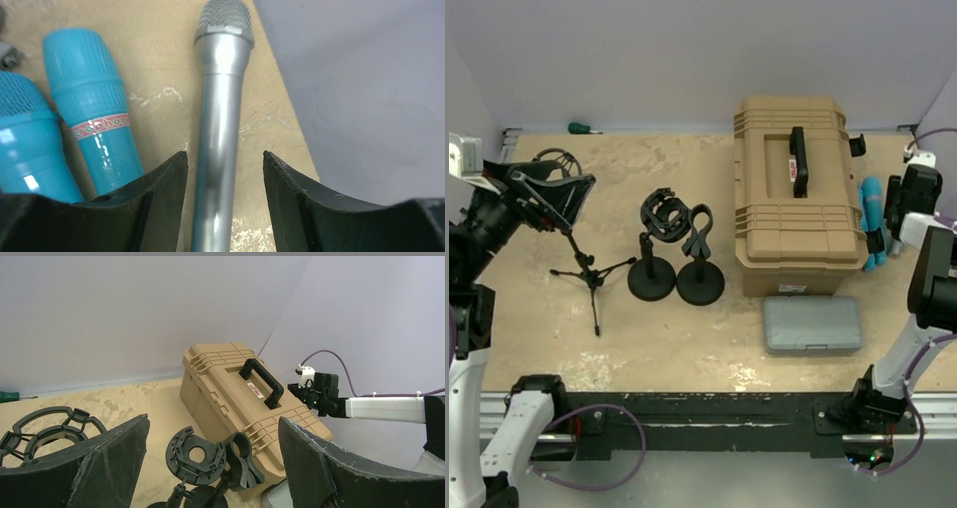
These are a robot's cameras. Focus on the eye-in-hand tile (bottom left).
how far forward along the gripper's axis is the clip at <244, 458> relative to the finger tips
Roughly 91 millimeters ahead of the tips.
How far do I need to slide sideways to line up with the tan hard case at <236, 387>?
35 millimeters right.
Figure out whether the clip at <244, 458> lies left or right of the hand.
Should be right.
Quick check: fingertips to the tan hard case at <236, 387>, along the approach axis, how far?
About 295 millimeters, forward only.
